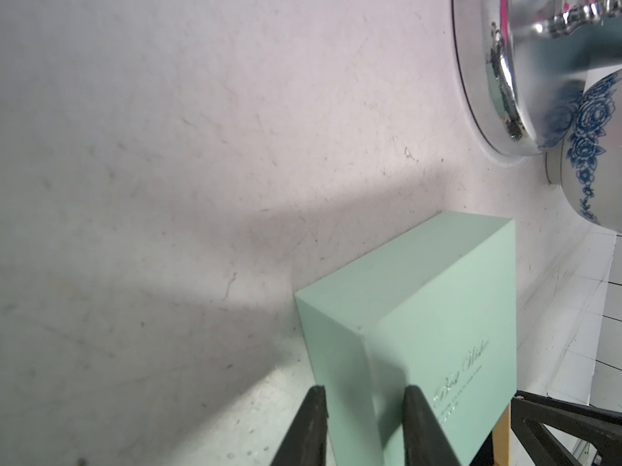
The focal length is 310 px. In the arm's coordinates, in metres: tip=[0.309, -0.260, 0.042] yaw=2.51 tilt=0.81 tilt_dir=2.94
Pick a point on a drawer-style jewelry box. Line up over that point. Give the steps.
Drawer-style jewelry box: at (439, 312)
Spot straight below the gripper: (347, 396)
Gap right in the picture: about 0.027 m
Gap up in the picture: about 0.022 m
Picture right, in the arm's axes = (cos(yaw), sin(yaw)) = (cos(2.51), sin(2.51)) = (-0.807, 0.590)
Picture up, in the arm's axes = (-sin(yaw), cos(yaw)) = (-0.590, -0.807)
Move = gap right * picture right + gap up * picture up = 0.027 * (-0.807, 0.590) + 0.022 * (-0.590, -0.807) = (-0.035, -0.002) m
Goal = tip + move = (0.309, -0.260) + (-0.035, -0.002) = (0.274, -0.262) m
Length of the move = sqrt((-0.035)^2 + (-0.002)^2) = 0.035 m
Lined up to begin with (within 0.02 m)? 0.035 >= 0.02, so no
